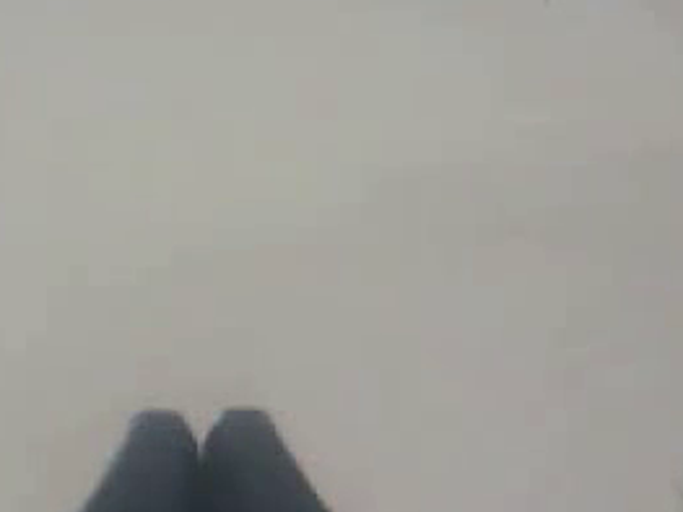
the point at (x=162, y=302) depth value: 461 mm
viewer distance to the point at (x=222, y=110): 572 mm
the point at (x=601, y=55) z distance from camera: 616 mm
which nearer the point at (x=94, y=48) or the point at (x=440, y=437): the point at (x=440, y=437)
